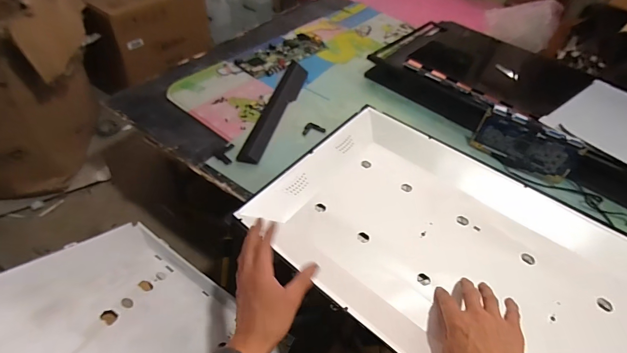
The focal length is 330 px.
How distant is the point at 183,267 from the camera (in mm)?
643

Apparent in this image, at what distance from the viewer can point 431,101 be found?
32.87 inches

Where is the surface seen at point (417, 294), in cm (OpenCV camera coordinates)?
(16.0, 18.1, 51.3)

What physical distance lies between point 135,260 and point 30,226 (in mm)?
495

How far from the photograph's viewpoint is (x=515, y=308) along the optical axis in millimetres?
448

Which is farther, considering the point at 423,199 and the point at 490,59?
the point at 490,59

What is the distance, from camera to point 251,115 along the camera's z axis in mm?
768

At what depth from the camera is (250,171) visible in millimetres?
668

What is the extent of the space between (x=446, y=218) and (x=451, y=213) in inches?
0.63

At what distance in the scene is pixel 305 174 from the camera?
0.64 metres

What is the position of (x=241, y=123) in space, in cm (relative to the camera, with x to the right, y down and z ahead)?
(-16.1, -11.8, 74.9)

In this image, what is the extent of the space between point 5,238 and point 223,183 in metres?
0.60

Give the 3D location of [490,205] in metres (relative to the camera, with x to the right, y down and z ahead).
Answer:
(0.328, 0.054, 0.619)

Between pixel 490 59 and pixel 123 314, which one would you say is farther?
pixel 490 59

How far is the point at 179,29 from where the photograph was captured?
1.12 m

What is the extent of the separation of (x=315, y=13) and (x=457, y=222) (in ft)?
2.96

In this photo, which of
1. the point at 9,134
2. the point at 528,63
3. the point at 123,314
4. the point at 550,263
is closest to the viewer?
the point at 123,314

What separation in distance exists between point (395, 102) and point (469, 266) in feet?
1.52

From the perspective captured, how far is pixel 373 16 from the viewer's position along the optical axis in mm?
1183

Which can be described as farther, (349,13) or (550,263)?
(349,13)

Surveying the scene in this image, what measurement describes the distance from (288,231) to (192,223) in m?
0.39

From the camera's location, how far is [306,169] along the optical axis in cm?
64.6

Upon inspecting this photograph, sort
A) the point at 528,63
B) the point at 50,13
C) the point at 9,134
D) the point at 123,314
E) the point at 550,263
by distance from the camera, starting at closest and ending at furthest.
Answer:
the point at 123,314
the point at 550,263
the point at 50,13
the point at 9,134
the point at 528,63
